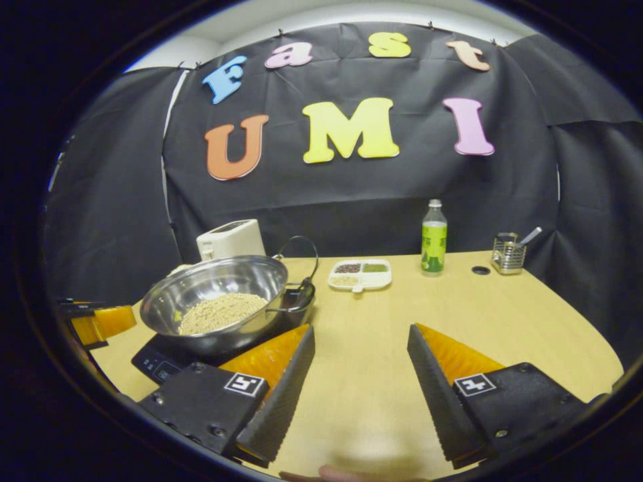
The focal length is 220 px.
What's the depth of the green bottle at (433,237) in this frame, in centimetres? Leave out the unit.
46.4
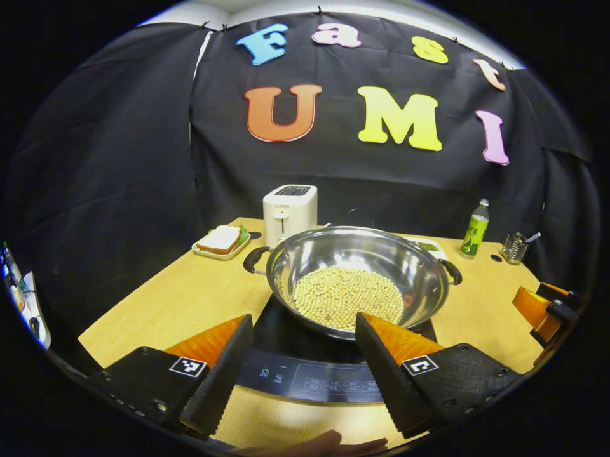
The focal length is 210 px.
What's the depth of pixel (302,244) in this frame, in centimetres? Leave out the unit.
36.7
